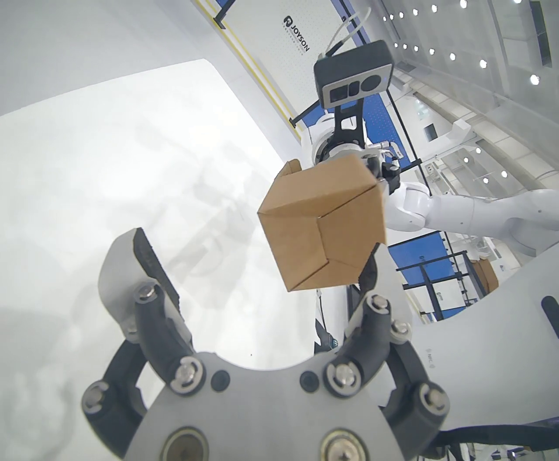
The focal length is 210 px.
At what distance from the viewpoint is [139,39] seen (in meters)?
1.230

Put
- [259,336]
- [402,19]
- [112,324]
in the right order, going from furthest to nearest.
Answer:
[402,19], [259,336], [112,324]

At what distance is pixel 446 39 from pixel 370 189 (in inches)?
263.33

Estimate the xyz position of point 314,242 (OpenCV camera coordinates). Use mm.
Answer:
(36, 6, 158)

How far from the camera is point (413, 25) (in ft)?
14.655

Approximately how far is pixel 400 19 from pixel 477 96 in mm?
2620

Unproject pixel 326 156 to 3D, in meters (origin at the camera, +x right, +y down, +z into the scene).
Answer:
(0.079, -0.104, 0.277)

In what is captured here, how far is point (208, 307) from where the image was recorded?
0.940ft

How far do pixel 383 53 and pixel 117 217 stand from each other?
1.024 feet

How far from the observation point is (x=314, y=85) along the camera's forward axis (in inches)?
99.28

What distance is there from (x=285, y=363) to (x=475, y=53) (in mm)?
6193

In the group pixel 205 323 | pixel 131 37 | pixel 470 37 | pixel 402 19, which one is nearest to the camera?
pixel 205 323

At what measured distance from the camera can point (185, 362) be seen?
0.059 m

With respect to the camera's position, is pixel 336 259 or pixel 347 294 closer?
pixel 336 259

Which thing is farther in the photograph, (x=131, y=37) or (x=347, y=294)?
(x=347, y=294)

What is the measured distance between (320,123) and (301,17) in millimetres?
2777

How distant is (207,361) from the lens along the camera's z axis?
61 millimetres

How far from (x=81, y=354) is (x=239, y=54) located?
3.212 metres

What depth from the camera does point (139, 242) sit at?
0.303 ft

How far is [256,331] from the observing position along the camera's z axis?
34.1 centimetres

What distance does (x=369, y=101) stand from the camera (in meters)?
2.413

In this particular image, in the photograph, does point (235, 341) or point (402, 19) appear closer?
point (235, 341)

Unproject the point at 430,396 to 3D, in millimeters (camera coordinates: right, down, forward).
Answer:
(51, 50, 60)
